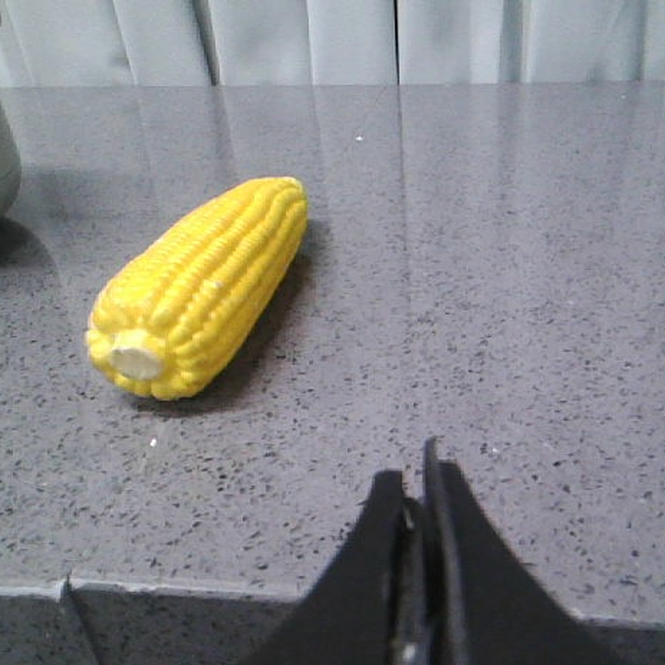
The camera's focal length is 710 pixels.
[request] Report the distance the corn seen at (175, 315) lies ahead of the fingertips along the gripper's heading.
[reply] 128mm.
[request] Which direction, left or right, aligns the end effector with the corn seen at (175, 315)?
[reply] Left.
